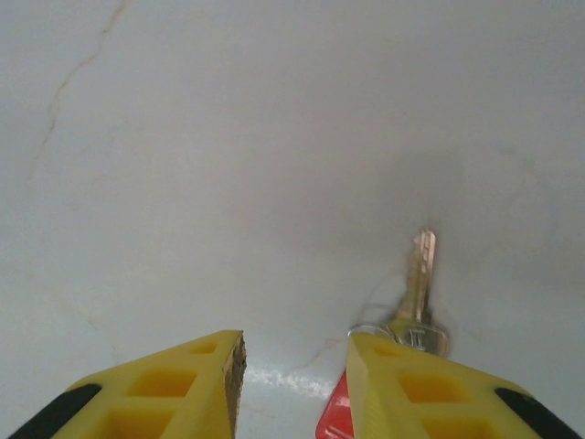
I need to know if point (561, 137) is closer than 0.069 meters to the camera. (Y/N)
N
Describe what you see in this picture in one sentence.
Two yellow gripper fingers reach over a pale, faintly veined surface where a key on a ring lies beside a partly hidden red object.
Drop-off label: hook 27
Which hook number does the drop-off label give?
Hook 27
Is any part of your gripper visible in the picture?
Yes, it is.
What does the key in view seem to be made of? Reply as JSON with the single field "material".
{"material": "metal"}
